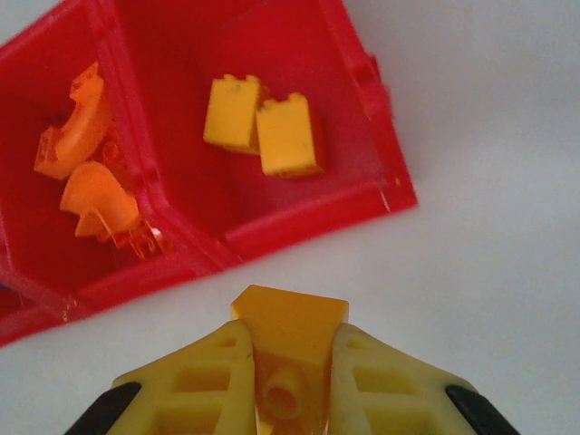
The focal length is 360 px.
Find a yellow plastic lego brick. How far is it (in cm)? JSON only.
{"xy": [288, 124], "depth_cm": 20.3}
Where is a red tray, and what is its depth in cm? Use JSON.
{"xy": [227, 215], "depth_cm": 22.5}
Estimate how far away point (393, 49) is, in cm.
21.6
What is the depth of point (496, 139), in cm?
19.6
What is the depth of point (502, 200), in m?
0.195
